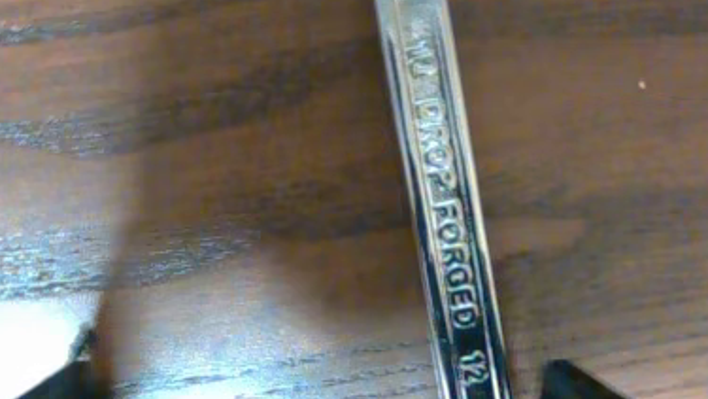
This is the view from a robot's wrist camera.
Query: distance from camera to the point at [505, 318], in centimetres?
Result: ~10.1 centimetres
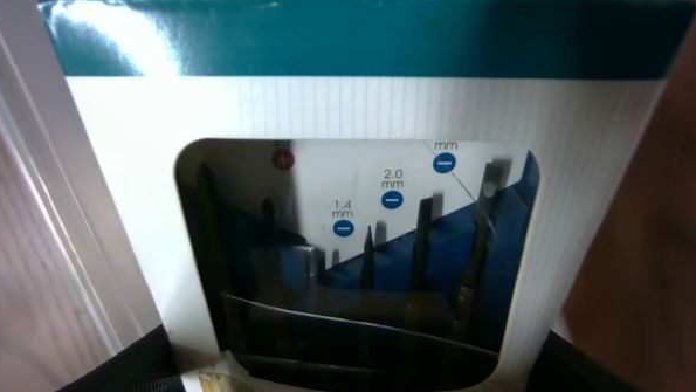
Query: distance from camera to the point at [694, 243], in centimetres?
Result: ~26.6 centimetres
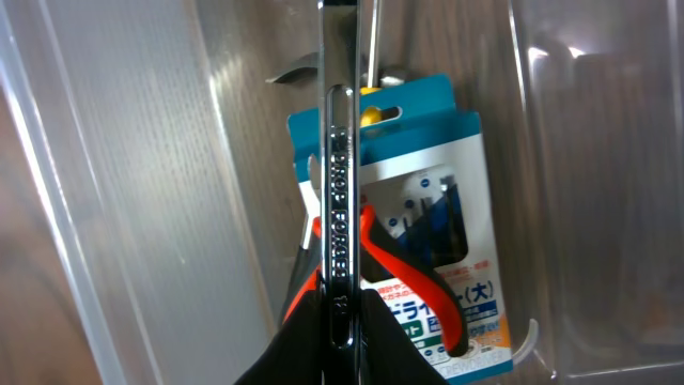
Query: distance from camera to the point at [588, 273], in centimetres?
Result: ~18.4 centimetres
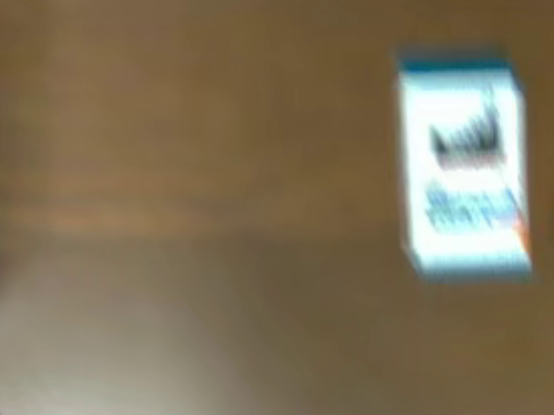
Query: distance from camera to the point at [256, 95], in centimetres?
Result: ~44.2 centimetres
